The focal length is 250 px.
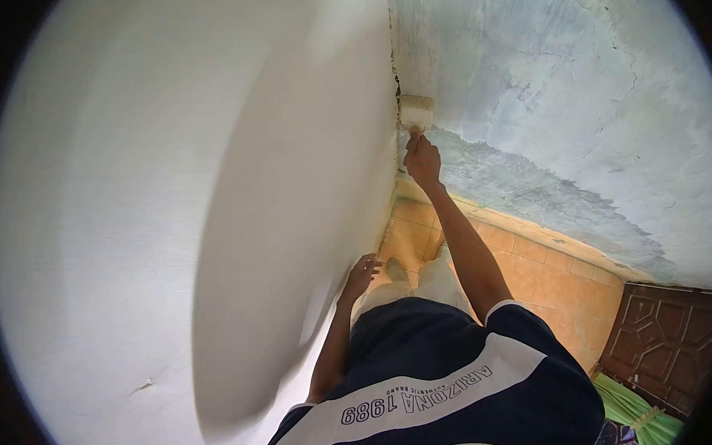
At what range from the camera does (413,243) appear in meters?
1.499

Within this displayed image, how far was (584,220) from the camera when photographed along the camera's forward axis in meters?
0.657

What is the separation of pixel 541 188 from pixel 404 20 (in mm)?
667

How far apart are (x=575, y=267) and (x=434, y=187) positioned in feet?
5.496

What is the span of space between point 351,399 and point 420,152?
1.511ft

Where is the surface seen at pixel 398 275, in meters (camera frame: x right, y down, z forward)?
(0.255, 0.316, 1.441)

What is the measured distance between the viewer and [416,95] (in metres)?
0.460

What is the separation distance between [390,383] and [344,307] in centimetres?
32.4

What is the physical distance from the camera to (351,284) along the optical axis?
60.9 cm

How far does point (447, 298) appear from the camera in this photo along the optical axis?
62.1 centimetres

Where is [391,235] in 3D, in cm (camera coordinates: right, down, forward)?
(22.2, 8.1, 153.4)

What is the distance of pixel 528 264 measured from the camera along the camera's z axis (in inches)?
52.20

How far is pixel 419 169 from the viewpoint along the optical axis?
489 millimetres

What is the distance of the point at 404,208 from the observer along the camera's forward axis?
1.547 meters

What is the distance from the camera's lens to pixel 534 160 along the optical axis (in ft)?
1.656

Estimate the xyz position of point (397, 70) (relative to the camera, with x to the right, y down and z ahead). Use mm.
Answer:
(77, -287, 395)
